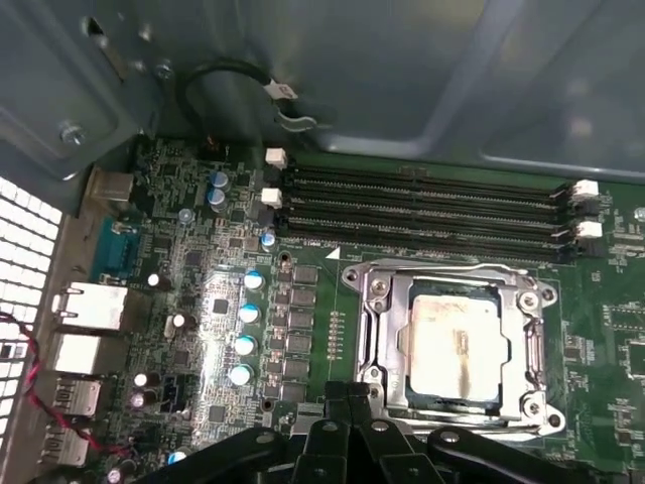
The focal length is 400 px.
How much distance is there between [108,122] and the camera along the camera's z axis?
140mm

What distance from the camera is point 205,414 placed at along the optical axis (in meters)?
0.171

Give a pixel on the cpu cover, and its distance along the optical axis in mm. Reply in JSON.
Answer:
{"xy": [388, 338], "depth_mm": 177}

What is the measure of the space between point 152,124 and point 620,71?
17.4 centimetres

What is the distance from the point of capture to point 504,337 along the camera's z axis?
177 mm

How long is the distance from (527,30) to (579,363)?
146 mm

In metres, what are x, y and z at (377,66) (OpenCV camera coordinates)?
(0.021, -0.067, 0.149)

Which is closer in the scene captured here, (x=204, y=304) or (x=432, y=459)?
(x=432, y=459)

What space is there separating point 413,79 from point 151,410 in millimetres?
173

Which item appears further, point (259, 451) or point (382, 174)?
point (382, 174)

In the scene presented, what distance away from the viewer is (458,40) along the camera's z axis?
13.2 cm

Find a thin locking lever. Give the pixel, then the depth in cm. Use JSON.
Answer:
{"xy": [443, 268], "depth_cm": 18.8}

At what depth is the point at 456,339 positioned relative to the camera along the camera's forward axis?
17.5cm

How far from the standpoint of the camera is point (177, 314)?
0.565ft

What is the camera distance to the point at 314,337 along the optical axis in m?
0.181

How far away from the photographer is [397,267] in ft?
0.608

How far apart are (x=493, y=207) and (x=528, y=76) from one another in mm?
70

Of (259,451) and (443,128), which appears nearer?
(259,451)

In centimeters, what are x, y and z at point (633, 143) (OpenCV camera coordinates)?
(14.0, -4.6, 17.6)
